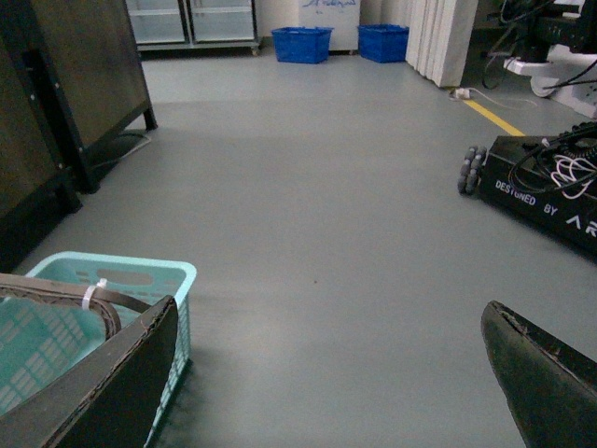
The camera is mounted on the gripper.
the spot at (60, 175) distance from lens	1131 mm
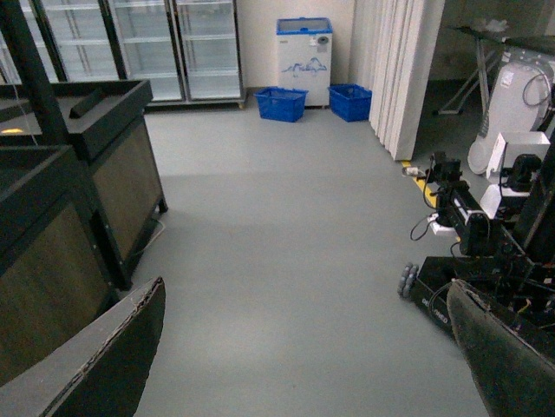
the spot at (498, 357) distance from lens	80 mm
